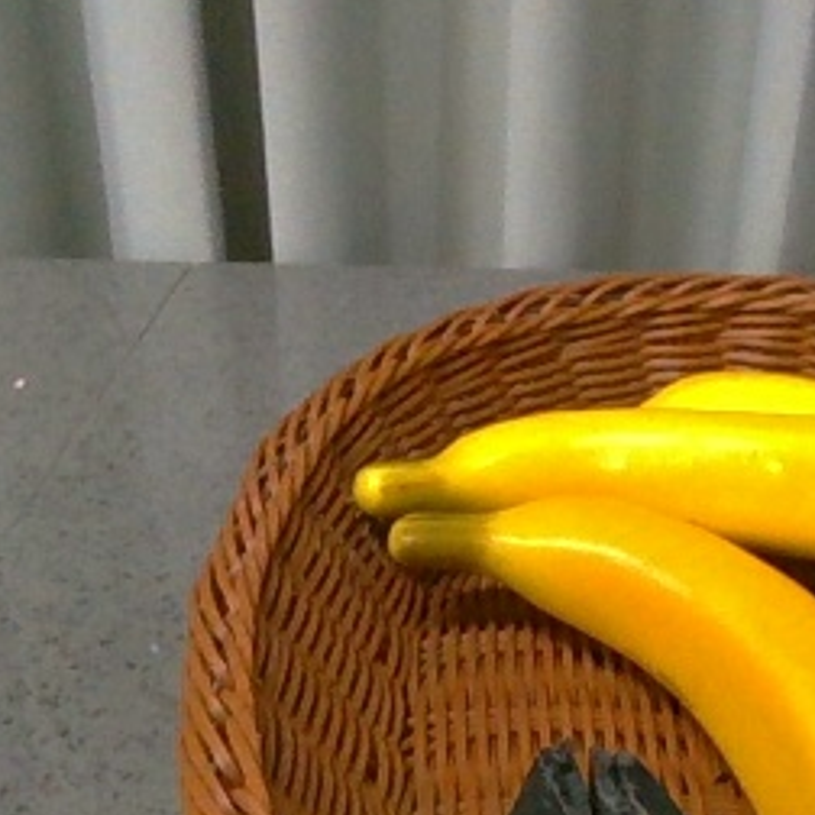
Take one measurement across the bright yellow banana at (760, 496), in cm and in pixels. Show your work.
Physical size ≈ 3.5 cm
Edge pixels: (755, 546), (770, 417)
Size in the image = √((770 - 755)² + (546 - 417)²) = 130 px
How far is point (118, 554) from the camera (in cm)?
40.9
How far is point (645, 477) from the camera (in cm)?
35.4
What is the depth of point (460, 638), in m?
0.360
